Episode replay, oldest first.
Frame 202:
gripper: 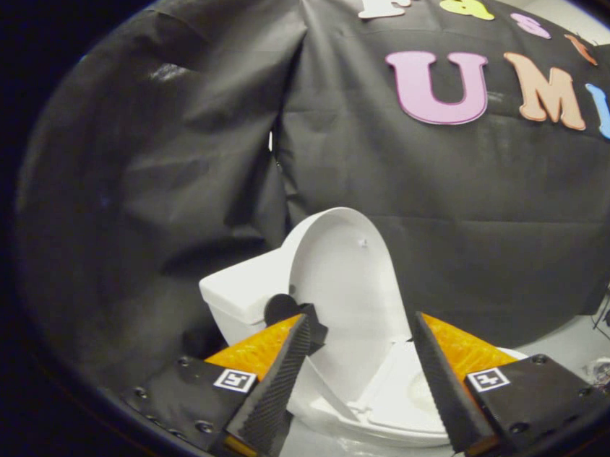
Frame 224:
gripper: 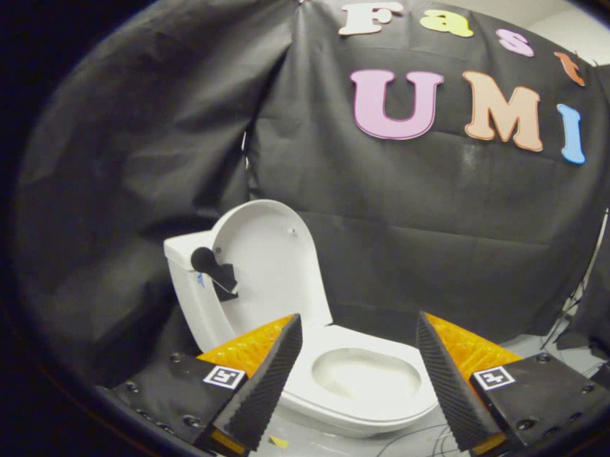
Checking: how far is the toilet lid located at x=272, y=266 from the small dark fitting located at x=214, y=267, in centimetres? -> Approximately 19.8 centimetres
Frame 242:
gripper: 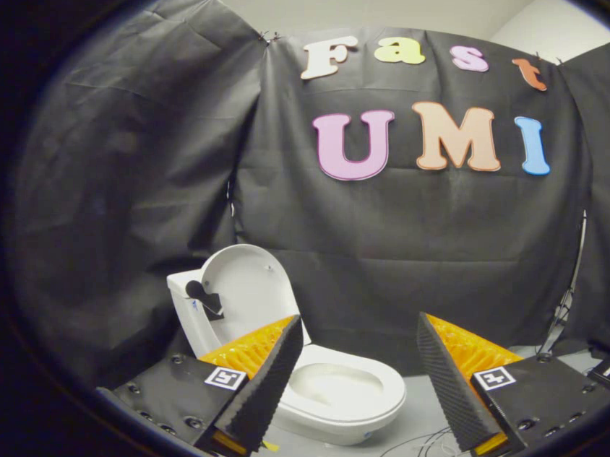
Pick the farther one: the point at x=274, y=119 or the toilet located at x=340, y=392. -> The point at x=274, y=119
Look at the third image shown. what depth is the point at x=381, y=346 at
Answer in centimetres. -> Approximately 81.5 centimetres
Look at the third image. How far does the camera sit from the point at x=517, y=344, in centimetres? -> Approximately 63.5 centimetres
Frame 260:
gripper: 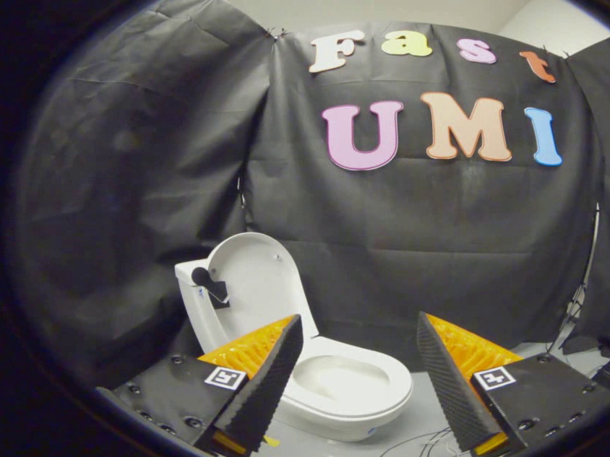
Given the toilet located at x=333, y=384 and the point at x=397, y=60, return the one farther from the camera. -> The point at x=397, y=60
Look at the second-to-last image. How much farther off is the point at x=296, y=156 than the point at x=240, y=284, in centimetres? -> Approximately 25.9 centimetres
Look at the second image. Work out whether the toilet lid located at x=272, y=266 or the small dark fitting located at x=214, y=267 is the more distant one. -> The toilet lid
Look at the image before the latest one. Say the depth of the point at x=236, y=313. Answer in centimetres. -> Approximately 60.5 centimetres
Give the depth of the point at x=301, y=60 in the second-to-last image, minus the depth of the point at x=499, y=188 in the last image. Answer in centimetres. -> 26.2 centimetres
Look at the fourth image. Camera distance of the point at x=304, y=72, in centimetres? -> Approximately 87.0 centimetres
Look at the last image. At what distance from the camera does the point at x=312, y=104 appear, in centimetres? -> Approximately 86.5 centimetres
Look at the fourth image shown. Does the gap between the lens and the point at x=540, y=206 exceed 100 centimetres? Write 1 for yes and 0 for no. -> 0
